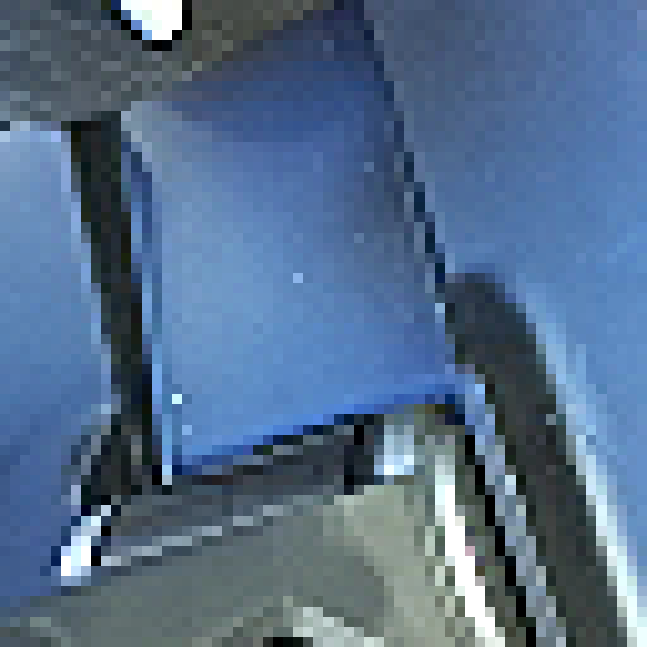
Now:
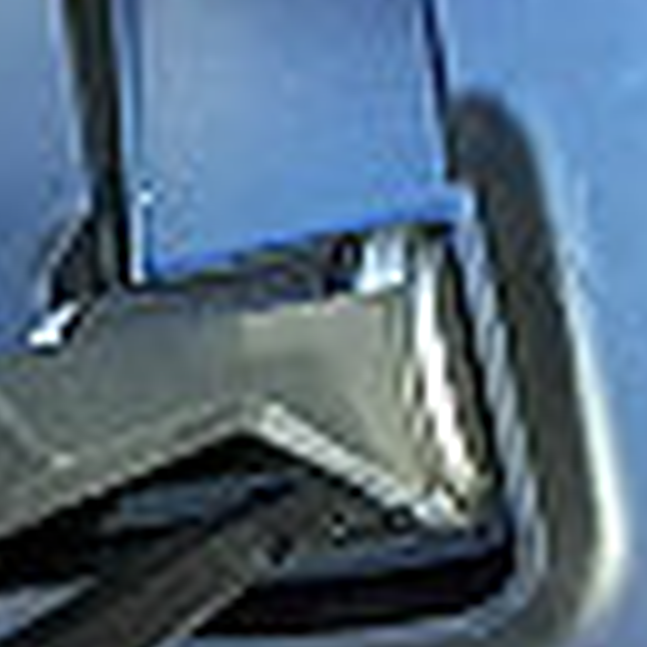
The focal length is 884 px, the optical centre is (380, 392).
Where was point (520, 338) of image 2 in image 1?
[539, 507]
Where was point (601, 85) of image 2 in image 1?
[588, 263]
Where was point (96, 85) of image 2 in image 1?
[115, 297]
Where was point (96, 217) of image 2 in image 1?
[124, 421]
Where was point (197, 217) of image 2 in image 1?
[221, 413]
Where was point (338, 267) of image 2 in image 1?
[359, 452]
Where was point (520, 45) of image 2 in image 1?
[509, 233]
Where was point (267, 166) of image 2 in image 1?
[283, 359]
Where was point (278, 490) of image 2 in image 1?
out of view
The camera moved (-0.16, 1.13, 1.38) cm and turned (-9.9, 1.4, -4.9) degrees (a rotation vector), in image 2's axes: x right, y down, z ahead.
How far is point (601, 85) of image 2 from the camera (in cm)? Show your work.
In image 1: (588, 263)
Lens distortion: small
Without the rotation = (588, 263) rotated by (9.9, -1.4, 4.9) degrees = (590, 121)
Parallax in y = 121 − 85 = 36 px
Pixels from centre = 121 − 392 = -271 px
Depth = (focal length × move down − pixels from centre × move ahead) / parallax = (884 × 1.13 − (-271) × 1.38) / 36 = (998.92 − (-373.98)) / 36 = 1372.9 / 36 = 38.1 cm
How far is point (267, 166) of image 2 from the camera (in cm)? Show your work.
In image 1: (283, 359)
Lens distortion: small
Without the rotation = (283, 359) rotated by (9.9, -1.4, 4.9) degrees = (269, 194)
Parallax in y = 194 − 166 = 28 px
Pixels from centre = 194 − 392 = -198 px
Depth = (focal length × move down − pixels from centre × move ahead) / parallax = (884 × 1.13 − (-198) × 1.38) / 28 = (998.92 − (-273.24)) / 28 = 1272.16 / 28 = 45.4 cm
